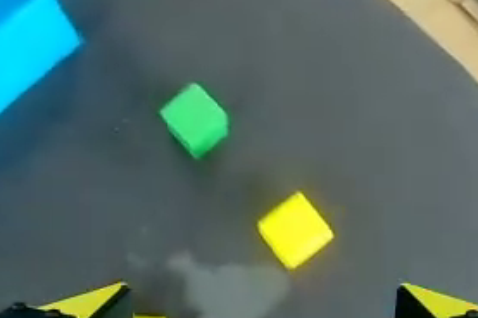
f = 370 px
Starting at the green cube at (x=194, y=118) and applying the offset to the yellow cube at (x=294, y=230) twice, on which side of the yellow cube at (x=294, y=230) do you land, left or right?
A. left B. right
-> B
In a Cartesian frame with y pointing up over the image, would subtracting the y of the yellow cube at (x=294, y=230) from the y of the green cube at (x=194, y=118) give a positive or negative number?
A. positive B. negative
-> A
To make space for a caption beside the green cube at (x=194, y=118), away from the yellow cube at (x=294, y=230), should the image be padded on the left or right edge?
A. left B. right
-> A
